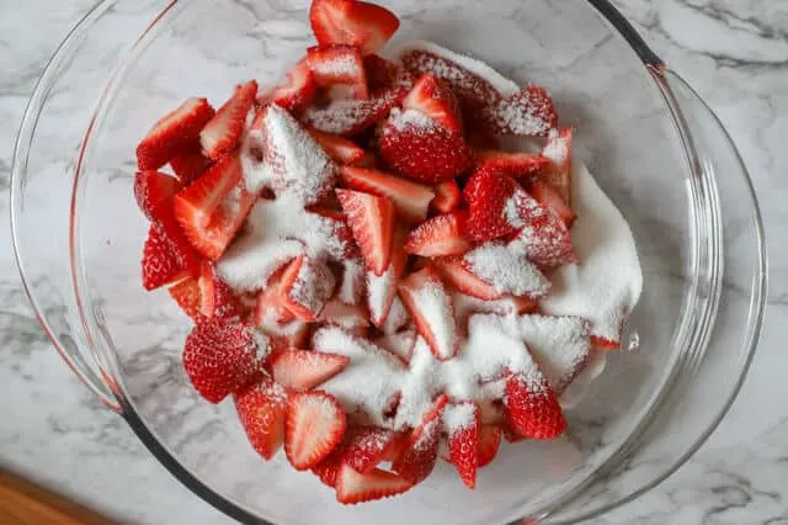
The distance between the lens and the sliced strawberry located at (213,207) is 496 mm.
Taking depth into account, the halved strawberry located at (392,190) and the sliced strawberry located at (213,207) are 59 mm apart.
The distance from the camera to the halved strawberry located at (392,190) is 499 mm.
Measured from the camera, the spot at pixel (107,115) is 532 mm away.
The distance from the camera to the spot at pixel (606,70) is 524 mm.
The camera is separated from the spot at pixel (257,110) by 506 mm.
